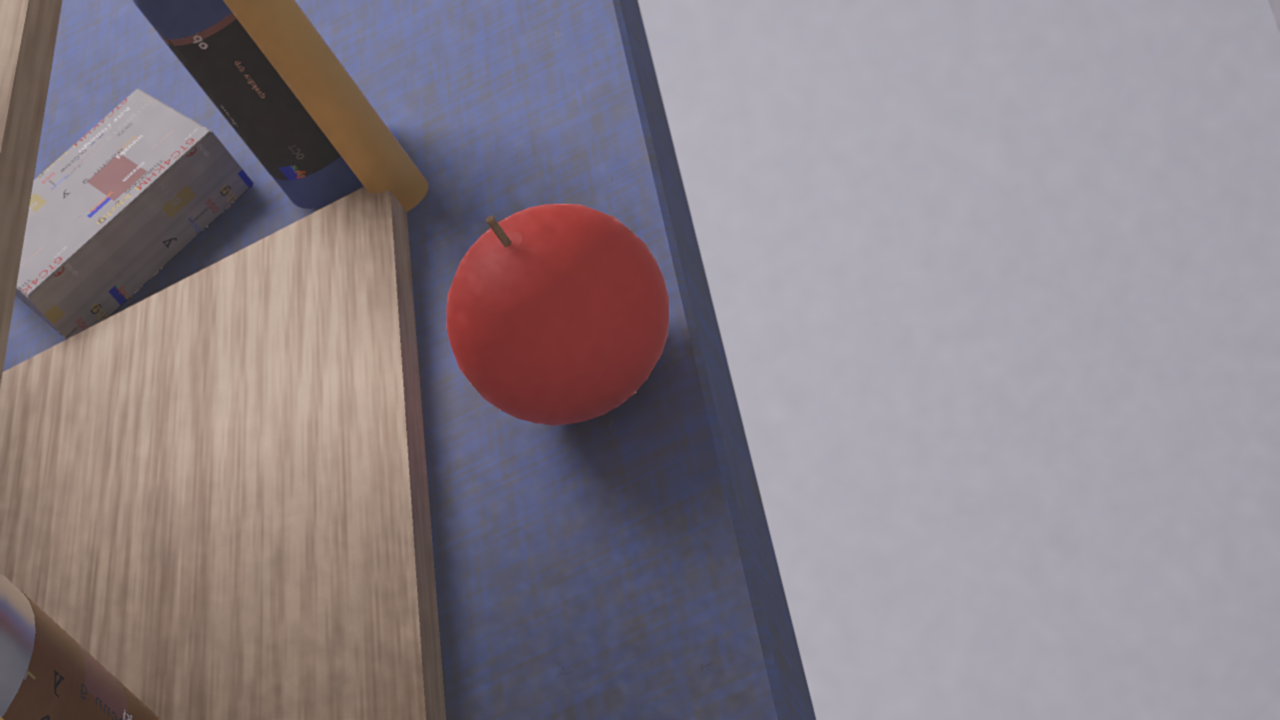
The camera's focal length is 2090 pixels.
Is the surface at (x=99, y=478) nearer to the camera than the surface at (x=772, y=99), or the other way round?
[1] the surface at (x=772, y=99) [2] the surface at (x=99, y=478)
[2] the surface at (x=99, y=478)
Which sits closer to the camera, the box at pixel (x=121, y=211) or the surface at (x=636, y=427), in this frame?
[1] the box at pixel (x=121, y=211) [2] the surface at (x=636, y=427)
[2] the surface at (x=636, y=427)
Which one is deeper in the image, the surface at (x=357, y=312) or the surface at (x=918, y=359)?
[1] the surface at (x=357, y=312) [2] the surface at (x=918, y=359)
[2] the surface at (x=918, y=359)
